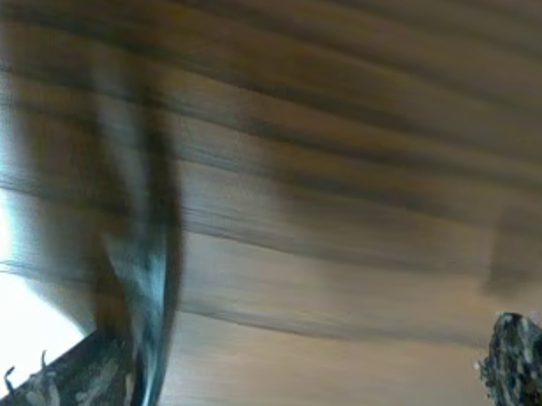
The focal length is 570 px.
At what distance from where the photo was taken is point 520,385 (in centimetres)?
7.8

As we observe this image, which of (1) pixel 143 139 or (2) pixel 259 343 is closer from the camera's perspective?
(1) pixel 143 139

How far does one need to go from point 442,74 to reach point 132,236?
5.2cm

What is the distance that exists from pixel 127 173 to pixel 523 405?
63 mm

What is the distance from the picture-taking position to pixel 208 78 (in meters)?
0.076

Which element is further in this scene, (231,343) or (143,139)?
(231,343)

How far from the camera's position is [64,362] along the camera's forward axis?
9.0cm

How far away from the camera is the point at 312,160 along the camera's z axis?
8.6cm

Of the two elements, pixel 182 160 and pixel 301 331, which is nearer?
pixel 182 160

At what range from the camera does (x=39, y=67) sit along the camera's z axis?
7.2cm

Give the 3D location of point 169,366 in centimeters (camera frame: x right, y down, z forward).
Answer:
(-1.8, 2.9, 10.2)

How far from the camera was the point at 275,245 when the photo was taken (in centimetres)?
9.3

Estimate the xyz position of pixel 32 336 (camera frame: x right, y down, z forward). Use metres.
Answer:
(-0.038, 0.021, 0.094)

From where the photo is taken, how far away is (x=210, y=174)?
0.084 meters

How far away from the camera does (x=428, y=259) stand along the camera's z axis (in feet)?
0.328

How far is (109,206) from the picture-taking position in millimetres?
84

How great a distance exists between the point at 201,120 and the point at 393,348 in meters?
0.060

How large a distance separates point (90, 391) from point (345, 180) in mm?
52

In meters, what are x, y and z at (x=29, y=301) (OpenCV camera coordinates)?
(-0.037, 0.015, 0.090)

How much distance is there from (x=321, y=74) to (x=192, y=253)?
1.35 inches
